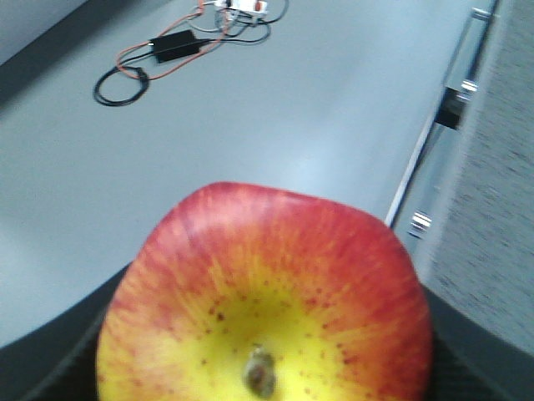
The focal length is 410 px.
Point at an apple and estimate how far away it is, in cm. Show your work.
Location: (262, 292)
Edge pixels: (116, 291), (422, 291)
Span in pixels = 422 - 116 = 306 px
True span ≈ 6.1 cm
Distance = focal length * true span / span in pixels = 410 * 6.1 / 306 = 8.2 cm
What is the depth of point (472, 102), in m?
0.380
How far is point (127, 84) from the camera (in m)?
1.541
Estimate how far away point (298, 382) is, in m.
0.076
